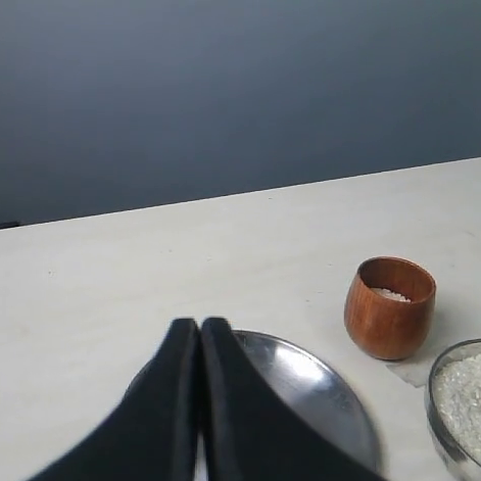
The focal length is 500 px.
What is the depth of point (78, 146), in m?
0.937
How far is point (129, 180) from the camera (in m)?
1.001
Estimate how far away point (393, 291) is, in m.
0.497
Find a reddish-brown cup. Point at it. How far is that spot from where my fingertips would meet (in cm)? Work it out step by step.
Where the fingertips would meet: pixel (200, 356), depth ≈ 12.0 cm
Reddish-brown cup: pixel (389, 327), depth ≈ 44.0 cm
Forward = object depth − fingertip depth = 44.0 − 12.0 = 32.0 cm
Right of the fingertips ≈ 16.9 cm
Down from the fingertips ≈ 5.9 cm
Straight-line distance = √(forward² + right² + down²) = √(32.0² + 16.9² + 5.9²) = 36.7 cm
